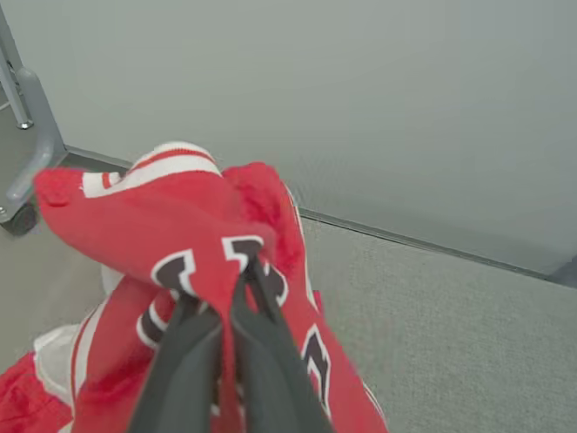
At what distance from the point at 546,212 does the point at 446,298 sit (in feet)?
1.157

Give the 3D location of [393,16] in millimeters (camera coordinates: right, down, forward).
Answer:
(117, -224, 499)

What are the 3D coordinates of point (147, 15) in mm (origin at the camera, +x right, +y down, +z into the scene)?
(-192, -275, 564)

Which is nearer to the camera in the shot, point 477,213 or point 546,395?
point 546,395

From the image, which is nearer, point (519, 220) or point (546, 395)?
point (546, 395)

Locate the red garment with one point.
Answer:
(150, 215)

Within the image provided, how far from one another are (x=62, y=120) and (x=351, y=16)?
560 millimetres

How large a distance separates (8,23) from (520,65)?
727mm

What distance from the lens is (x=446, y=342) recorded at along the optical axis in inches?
13.84

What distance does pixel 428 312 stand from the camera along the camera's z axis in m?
0.372

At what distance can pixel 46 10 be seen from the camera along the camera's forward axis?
1.944 feet

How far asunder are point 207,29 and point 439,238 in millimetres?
489

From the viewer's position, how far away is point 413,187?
0.672 m

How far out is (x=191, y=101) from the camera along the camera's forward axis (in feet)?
2.147

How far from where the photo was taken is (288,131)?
0.653m

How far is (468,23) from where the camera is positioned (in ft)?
1.596

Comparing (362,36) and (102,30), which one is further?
(102,30)

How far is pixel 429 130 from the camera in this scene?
0.595 meters

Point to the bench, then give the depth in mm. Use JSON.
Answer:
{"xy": [552, 381], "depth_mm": 336}
